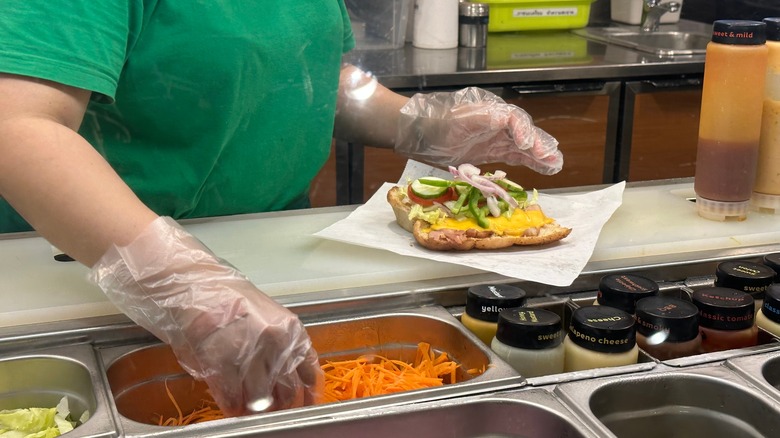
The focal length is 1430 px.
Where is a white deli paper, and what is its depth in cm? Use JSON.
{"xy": [500, 260], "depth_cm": 131.5}
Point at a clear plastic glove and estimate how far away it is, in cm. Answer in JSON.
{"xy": [212, 321], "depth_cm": 108.0}
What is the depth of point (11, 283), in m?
1.255
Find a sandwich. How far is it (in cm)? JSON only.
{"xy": [473, 212], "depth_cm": 137.9}
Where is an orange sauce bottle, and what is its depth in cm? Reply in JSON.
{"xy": [730, 118], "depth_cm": 139.5}
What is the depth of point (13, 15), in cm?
114.1
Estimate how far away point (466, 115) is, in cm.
154.8
